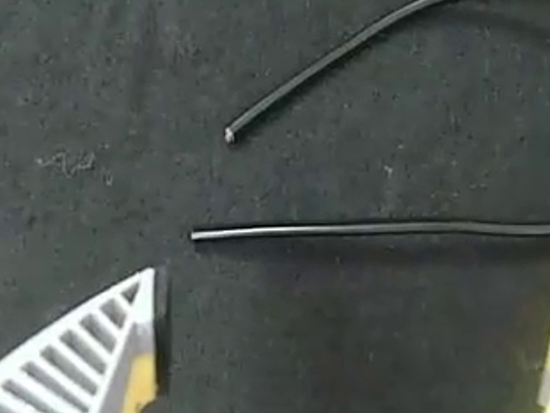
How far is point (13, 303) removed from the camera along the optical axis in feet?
0.597

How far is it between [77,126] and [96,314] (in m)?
0.090

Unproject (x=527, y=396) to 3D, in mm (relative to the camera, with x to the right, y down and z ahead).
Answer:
(60, 45, 202)

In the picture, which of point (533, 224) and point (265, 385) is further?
point (533, 224)

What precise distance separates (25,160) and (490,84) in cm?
12.1

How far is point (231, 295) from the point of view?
192 millimetres

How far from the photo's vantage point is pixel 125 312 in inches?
4.54

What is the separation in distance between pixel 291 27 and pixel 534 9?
0.223 ft

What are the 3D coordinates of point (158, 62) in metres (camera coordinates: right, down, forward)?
(-0.029, -0.036, 0.200)

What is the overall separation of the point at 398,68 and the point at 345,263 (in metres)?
0.054

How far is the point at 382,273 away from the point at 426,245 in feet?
0.045

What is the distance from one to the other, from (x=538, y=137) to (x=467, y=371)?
0.064m

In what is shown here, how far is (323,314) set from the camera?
7.71 inches

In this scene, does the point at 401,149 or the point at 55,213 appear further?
the point at 401,149

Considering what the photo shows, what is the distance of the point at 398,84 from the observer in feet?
0.696

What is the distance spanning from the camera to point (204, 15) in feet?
0.674

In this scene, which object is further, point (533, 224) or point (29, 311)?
point (533, 224)

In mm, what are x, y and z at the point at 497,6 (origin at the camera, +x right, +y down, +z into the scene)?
(60, -54, 223)

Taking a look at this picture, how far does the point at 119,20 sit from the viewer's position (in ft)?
0.658

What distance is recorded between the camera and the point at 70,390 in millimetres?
99

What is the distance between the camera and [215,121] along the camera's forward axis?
7.88 inches
